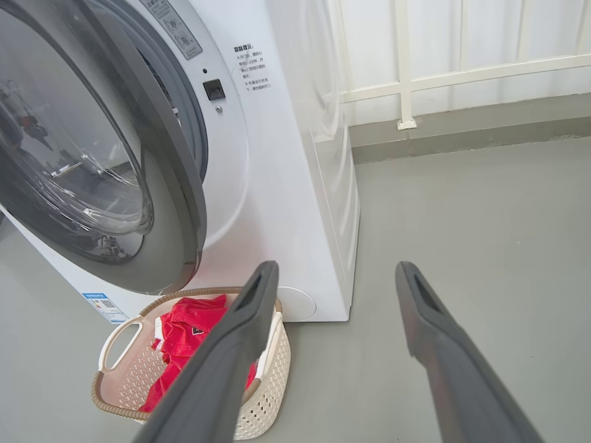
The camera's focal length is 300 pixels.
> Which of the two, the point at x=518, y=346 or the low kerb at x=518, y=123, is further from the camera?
The low kerb at x=518, y=123.
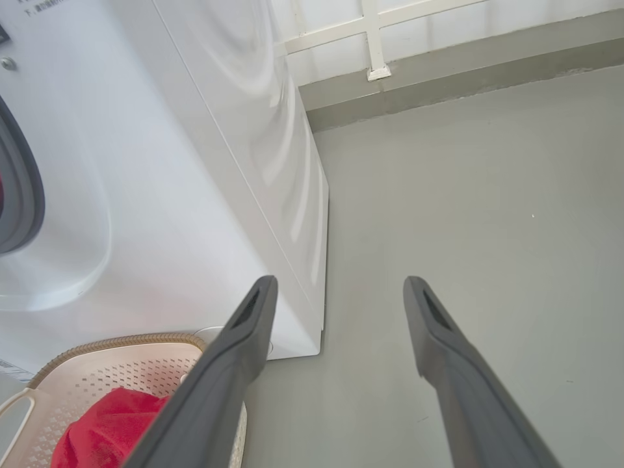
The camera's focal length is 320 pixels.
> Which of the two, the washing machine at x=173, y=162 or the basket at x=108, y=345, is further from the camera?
The basket.
